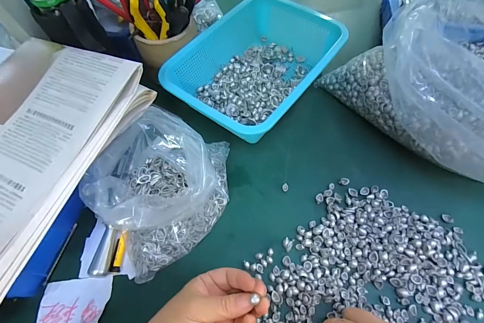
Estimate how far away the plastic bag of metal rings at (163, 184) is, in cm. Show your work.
Opposite edges: (127, 242), (229, 146)
Actual span: about 17.4 cm
Span in the image = sqrt((229 - 127)^2 + (242 - 146)^2) = 140 px
Focal length: about 270 px
Depth = focal length * actual span / span in the image = 270 * 17.4 / 140 = 33.6 cm
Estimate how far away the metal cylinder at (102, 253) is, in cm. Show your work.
Opposite edges: (115, 227), (94, 276)
Actual span: about 6.4 cm
Span in the image = sqrt((115 - 94)^2 + (276 - 227)^2) = 53 px
Depth = focal length * actual span / span in the image = 270 * 6.4 / 53 = 32.6 cm
